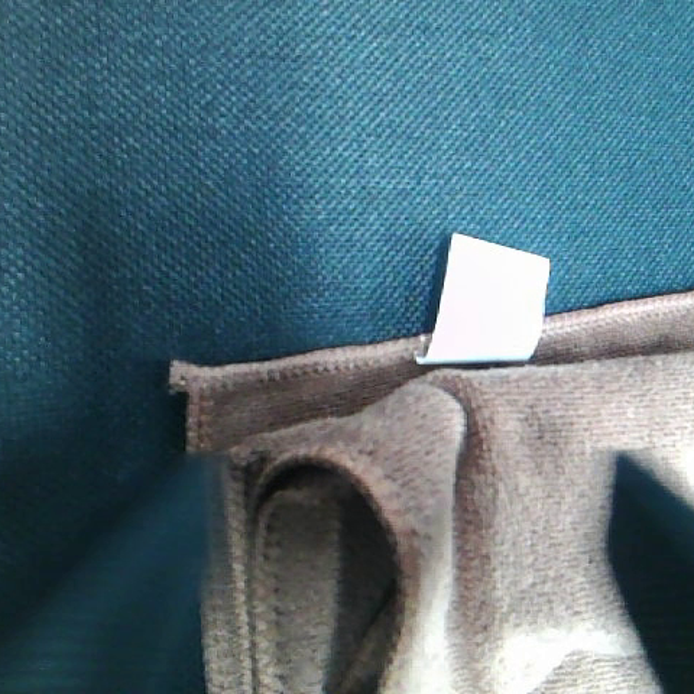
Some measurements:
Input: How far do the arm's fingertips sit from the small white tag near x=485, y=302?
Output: Distance is 7 cm.
